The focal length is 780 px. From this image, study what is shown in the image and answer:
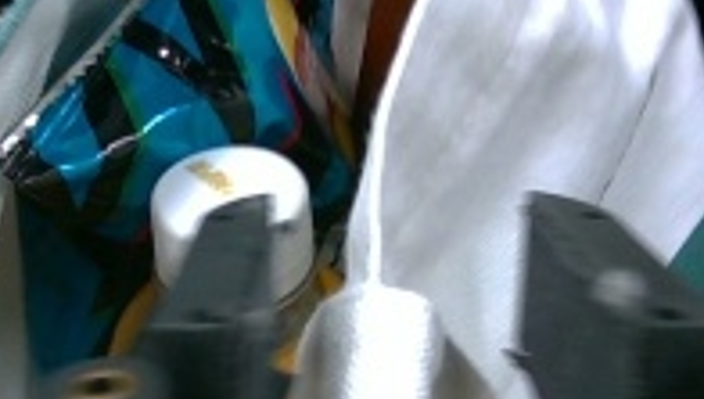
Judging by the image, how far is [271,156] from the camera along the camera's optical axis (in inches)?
6.00

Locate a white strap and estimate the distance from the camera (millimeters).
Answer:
[368, 379], 95 millimeters

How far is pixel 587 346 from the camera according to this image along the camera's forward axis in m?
0.085

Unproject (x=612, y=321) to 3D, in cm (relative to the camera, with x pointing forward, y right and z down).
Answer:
(8.0, 2.6, 1.2)

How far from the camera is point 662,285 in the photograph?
8.3 centimetres

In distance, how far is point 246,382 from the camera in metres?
0.079

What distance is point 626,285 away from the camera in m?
0.083

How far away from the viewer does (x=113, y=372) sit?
0.235 feet

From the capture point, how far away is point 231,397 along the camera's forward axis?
7.8 centimetres

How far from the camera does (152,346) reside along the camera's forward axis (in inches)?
3.03

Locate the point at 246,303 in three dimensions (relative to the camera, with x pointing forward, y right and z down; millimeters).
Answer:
(83, -11, 11)

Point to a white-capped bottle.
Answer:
(217, 192)
